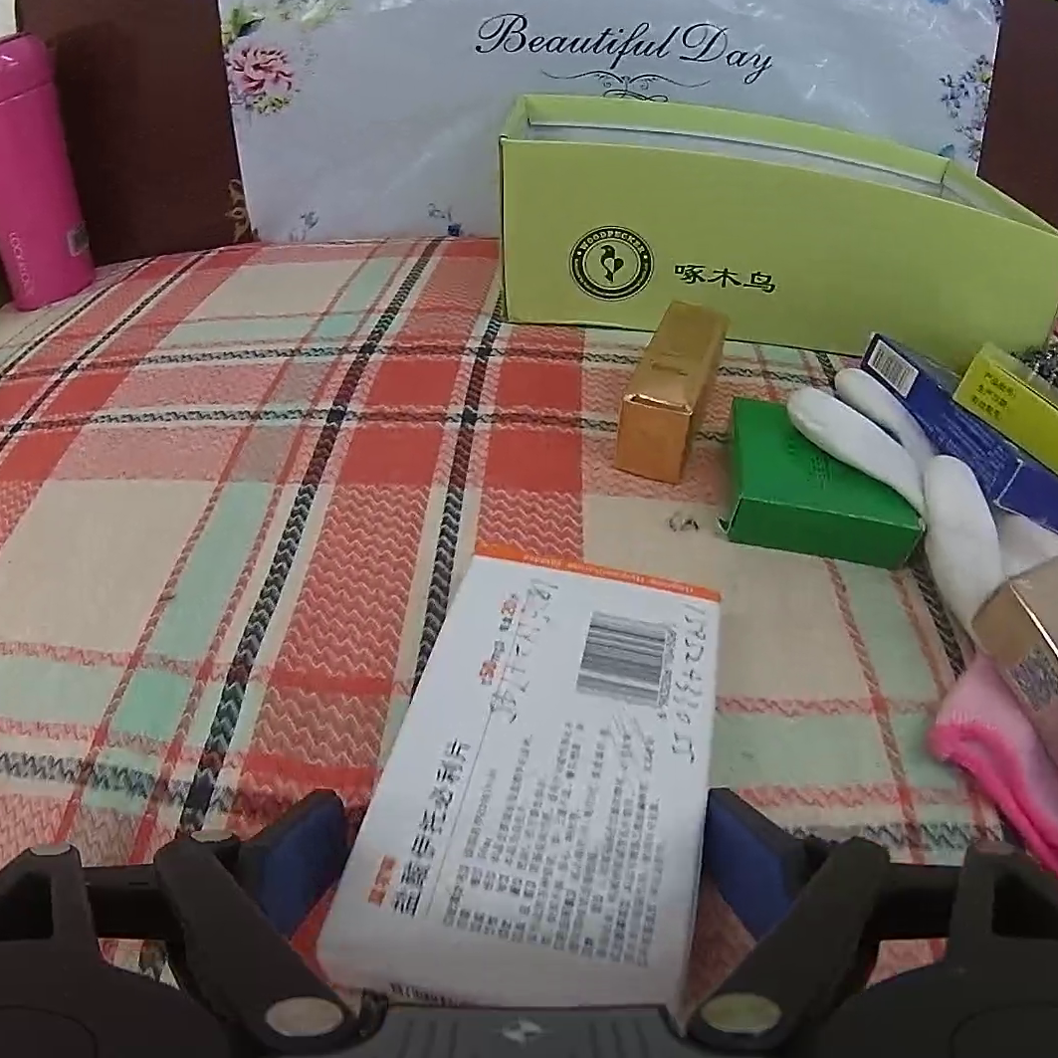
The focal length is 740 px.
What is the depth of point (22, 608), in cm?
19.9
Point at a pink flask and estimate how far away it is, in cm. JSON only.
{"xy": [22, 167], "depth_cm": 32.2}
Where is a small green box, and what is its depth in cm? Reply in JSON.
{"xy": [814, 496], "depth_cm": 21.4}
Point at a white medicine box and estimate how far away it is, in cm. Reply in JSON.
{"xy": [560, 774], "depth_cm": 14.0}
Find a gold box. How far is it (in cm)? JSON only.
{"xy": [670, 406], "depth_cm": 22.6}
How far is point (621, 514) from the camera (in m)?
0.23
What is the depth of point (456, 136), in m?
0.38
